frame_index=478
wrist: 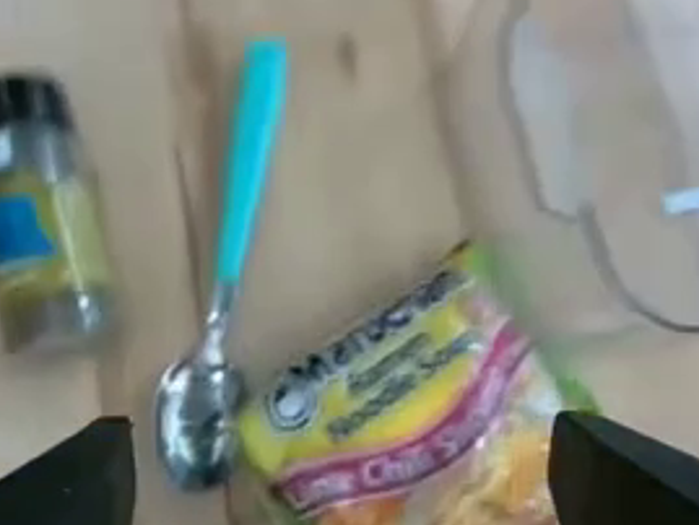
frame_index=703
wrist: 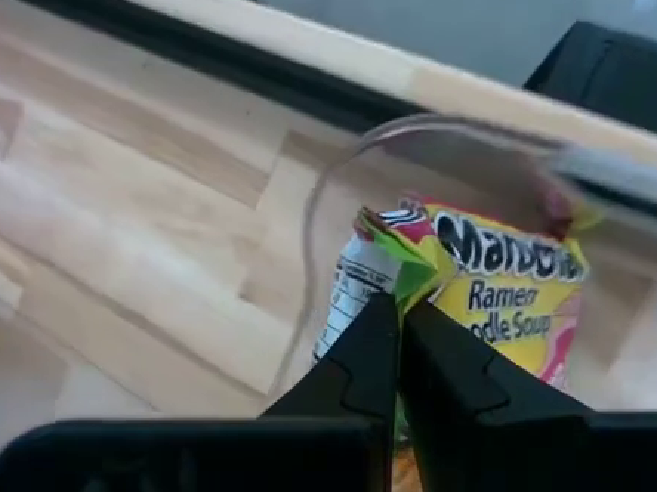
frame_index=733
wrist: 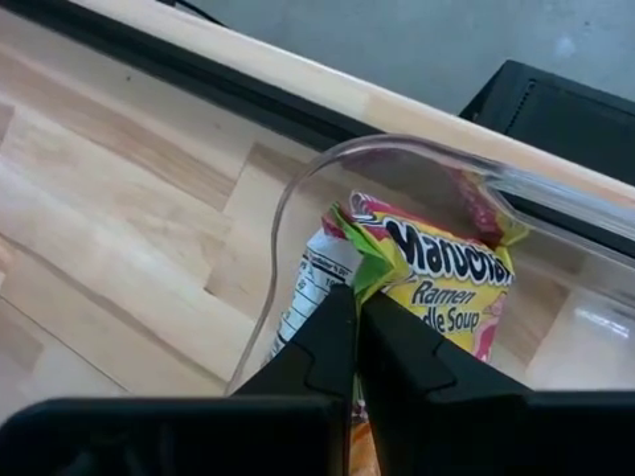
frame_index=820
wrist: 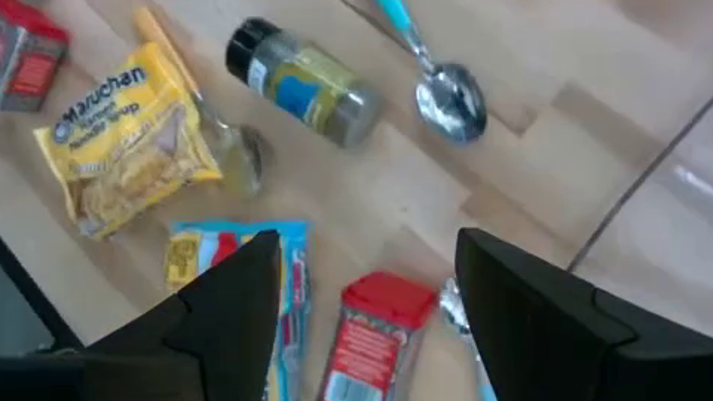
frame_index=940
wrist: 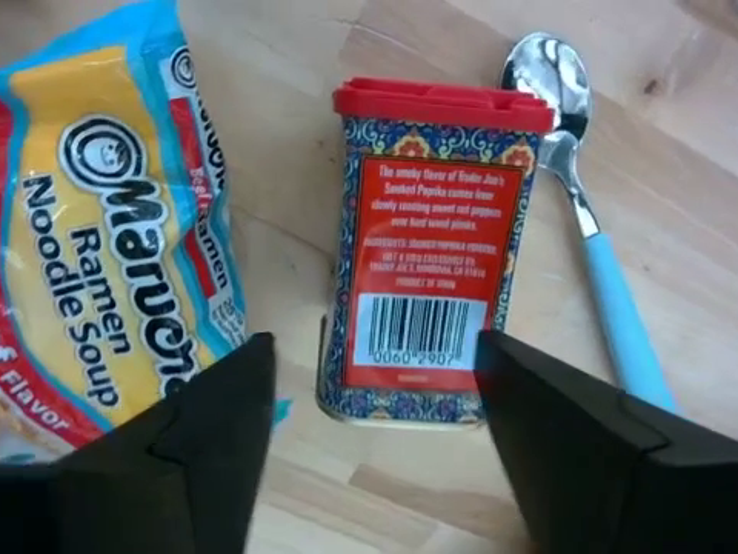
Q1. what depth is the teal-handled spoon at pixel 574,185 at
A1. 6.8 inches

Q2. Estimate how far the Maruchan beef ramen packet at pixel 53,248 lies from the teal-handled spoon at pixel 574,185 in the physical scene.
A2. 6.4 inches

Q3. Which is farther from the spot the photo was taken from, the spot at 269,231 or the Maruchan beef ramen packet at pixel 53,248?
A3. the spot at 269,231

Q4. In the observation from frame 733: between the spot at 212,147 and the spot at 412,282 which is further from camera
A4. the spot at 212,147

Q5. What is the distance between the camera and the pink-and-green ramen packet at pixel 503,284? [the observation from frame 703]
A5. 5.0 inches

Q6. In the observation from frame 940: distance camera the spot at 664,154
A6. 6.8 inches

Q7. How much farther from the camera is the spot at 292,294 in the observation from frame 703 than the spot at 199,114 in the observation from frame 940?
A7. 4.1 inches

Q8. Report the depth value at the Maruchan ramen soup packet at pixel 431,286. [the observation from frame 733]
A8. 5.0 inches

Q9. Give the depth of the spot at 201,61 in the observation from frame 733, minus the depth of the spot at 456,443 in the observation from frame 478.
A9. -2.7 inches

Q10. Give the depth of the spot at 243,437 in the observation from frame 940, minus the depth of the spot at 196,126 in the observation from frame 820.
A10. -10.1 inches

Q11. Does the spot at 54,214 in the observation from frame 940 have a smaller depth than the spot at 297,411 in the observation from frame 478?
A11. yes

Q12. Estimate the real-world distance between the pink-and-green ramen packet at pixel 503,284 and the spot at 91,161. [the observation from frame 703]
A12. 9.8 inches

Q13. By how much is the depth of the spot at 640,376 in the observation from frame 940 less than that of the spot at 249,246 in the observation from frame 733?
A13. 1.7 inches

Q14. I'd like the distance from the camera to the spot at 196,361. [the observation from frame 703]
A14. 10.1 inches

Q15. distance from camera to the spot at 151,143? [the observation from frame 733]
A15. 10.2 inches

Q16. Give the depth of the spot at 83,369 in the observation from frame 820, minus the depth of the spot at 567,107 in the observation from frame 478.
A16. -14.6 inches

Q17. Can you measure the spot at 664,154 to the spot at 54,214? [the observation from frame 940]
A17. 7.5 inches

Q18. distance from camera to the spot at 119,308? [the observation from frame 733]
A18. 10.2 inches

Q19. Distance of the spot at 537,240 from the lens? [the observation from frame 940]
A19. 7.1 inches

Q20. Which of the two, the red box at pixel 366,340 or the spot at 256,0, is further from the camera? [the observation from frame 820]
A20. the spot at 256,0

